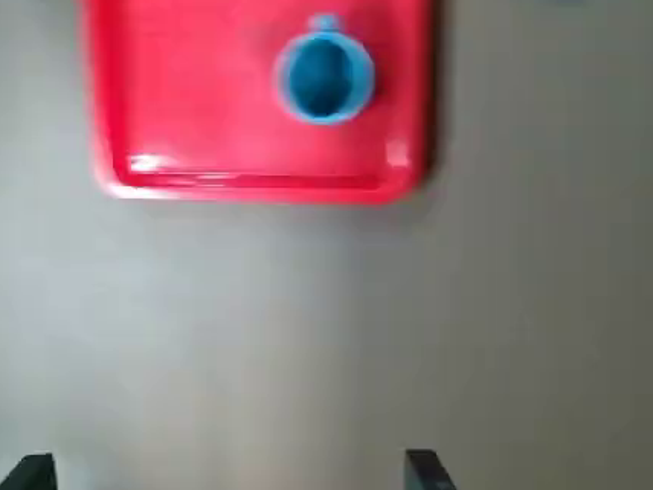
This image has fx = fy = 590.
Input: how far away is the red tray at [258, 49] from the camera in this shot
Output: 57.8 centimetres.
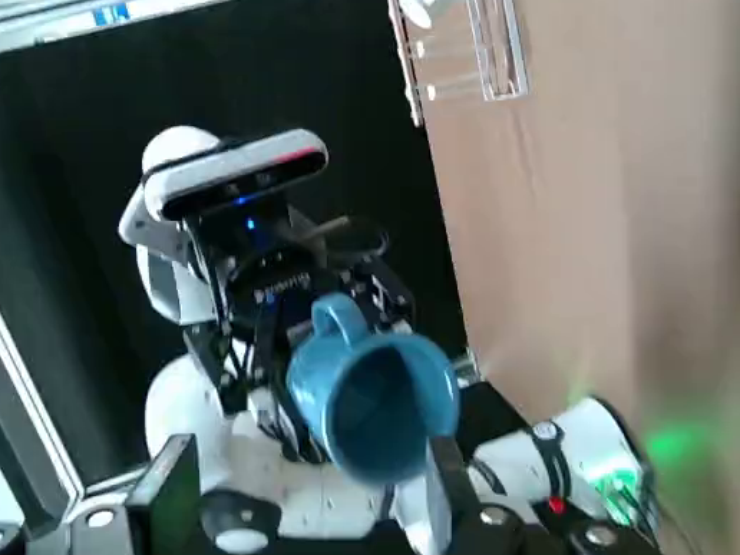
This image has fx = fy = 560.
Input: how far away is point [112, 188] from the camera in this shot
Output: 138.5 centimetres.
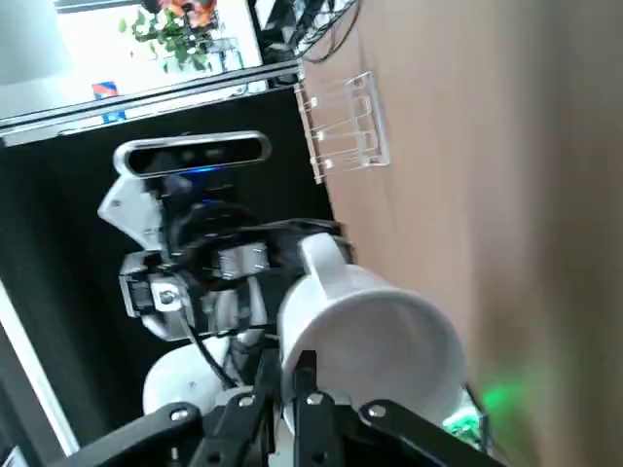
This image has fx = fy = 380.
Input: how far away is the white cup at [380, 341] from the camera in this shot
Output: 18.5 centimetres.
